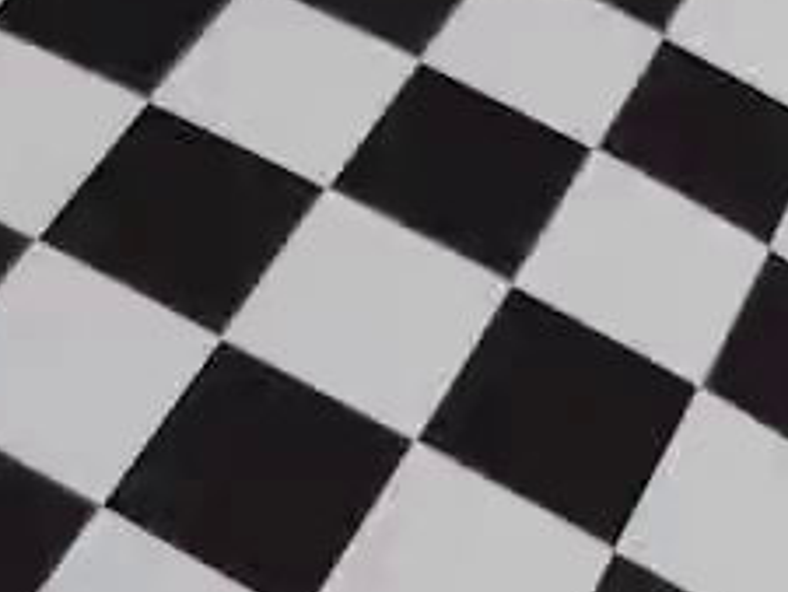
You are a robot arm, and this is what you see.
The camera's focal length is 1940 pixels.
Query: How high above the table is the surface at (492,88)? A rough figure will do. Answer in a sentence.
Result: It's 0 inches up.
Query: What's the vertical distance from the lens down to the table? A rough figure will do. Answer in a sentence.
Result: The camera is at 6 inches.
